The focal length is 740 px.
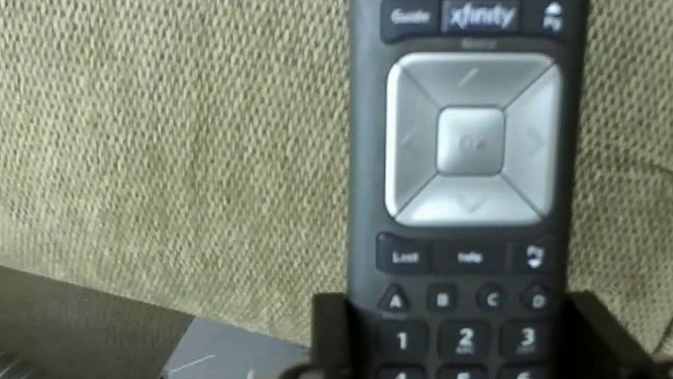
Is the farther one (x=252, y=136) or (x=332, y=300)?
(x=252, y=136)

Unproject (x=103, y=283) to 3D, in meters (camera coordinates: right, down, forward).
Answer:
(-0.101, 0.041, 0.316)

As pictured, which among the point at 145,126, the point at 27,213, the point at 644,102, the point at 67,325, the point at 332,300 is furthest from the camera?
the point at 67,325

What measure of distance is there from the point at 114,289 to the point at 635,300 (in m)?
0.212

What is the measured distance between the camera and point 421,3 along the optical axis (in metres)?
0.148

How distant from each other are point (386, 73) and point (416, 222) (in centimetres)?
3.2

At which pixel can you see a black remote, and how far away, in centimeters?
(469, 145), 15.4 centimeters

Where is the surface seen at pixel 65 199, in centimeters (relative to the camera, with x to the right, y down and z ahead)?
(-10.4, 0.4, 28.2)

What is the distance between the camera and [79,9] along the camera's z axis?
9.94 inches

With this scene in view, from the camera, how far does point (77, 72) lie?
0.259 meters

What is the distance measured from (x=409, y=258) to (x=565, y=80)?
0.048 metres

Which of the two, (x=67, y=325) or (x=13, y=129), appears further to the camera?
(x=67, y=325)

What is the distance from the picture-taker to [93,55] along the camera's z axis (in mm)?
256

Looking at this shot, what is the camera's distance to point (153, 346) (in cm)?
119.5

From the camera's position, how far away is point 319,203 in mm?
263

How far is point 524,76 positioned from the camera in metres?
0.151

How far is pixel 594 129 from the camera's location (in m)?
0.242

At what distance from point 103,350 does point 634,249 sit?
110.5cm
